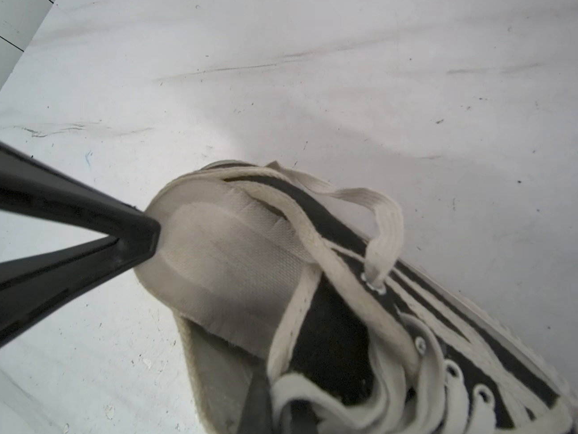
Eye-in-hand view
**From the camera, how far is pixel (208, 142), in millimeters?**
242 mm

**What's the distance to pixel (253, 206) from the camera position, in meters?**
0.127 m

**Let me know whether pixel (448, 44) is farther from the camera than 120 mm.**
yes

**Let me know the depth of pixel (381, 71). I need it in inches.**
8.0 in

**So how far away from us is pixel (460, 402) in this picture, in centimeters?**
10.3 cm

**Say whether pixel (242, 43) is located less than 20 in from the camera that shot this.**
yes

